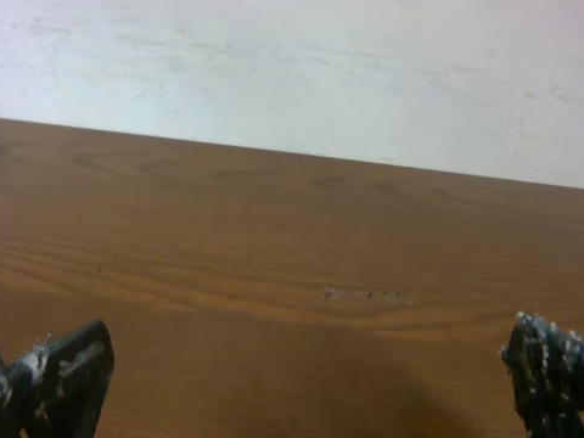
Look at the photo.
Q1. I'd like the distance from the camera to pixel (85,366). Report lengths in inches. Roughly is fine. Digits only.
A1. 3

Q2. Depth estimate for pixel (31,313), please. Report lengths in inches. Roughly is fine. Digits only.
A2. 12

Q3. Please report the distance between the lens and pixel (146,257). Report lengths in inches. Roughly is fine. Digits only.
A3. 15

